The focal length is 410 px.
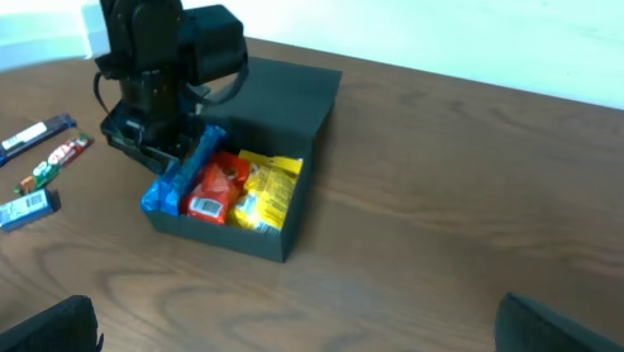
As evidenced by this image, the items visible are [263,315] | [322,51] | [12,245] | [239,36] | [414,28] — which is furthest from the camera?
[322,51]

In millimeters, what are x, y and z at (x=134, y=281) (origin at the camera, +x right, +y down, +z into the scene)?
(-251, 150, 566)

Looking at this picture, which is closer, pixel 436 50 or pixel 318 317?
pixel 318 317

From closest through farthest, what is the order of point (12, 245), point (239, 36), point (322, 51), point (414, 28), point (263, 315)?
point (239, 36) → point (263, 315) → point (12, 245) → point (414, 28) → point (322, 51)

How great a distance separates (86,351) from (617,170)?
82.8cm

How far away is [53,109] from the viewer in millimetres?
750

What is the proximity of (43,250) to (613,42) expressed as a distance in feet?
3.185

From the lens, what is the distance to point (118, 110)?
44.2 centimetres

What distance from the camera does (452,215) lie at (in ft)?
2.113

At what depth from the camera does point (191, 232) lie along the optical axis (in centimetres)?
59.1

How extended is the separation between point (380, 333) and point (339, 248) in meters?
0.128

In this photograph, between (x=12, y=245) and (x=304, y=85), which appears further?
(x=304, y=85)

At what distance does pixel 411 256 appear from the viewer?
1.977ft

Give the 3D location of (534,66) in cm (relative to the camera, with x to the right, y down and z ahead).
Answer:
(41.0, -20.2, 77.6)

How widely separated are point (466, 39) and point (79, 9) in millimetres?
677

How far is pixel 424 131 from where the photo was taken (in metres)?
0.742

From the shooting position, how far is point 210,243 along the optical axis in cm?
60.3

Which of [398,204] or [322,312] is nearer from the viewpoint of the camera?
[322,312]

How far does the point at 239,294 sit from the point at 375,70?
20.22 inches

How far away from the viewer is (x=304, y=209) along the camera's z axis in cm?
64.1

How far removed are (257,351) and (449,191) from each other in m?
0.381

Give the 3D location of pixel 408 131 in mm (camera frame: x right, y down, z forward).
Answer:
(170, -80, 741)

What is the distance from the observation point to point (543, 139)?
0.737 meters
